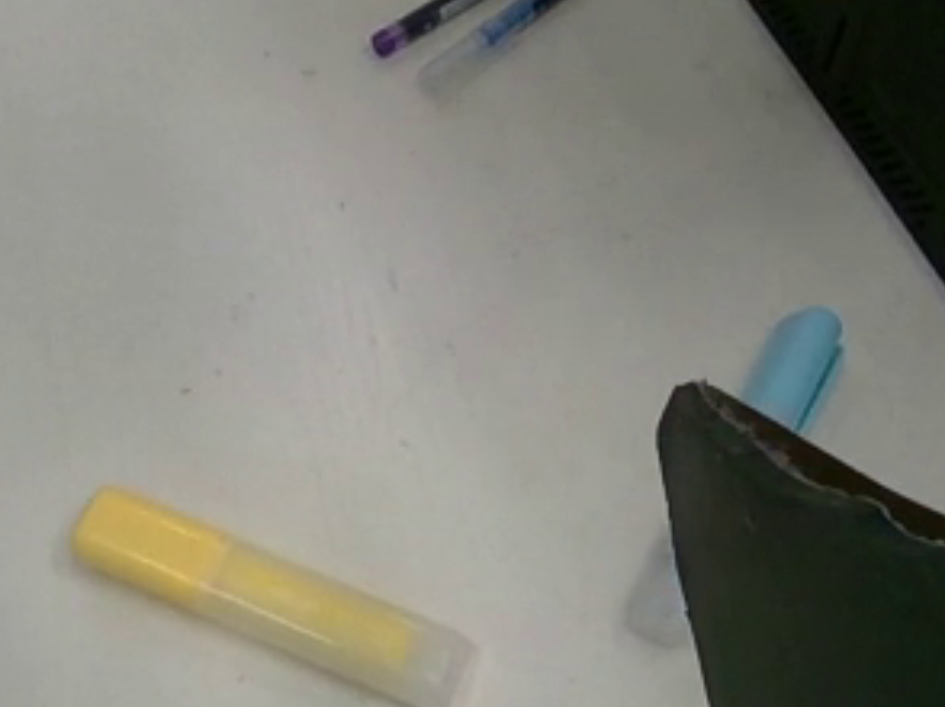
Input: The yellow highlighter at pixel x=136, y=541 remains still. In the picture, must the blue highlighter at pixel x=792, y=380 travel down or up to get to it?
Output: down
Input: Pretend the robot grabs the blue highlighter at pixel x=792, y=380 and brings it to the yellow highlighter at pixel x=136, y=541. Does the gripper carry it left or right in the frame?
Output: left
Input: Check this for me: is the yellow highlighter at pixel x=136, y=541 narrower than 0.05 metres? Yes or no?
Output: yes
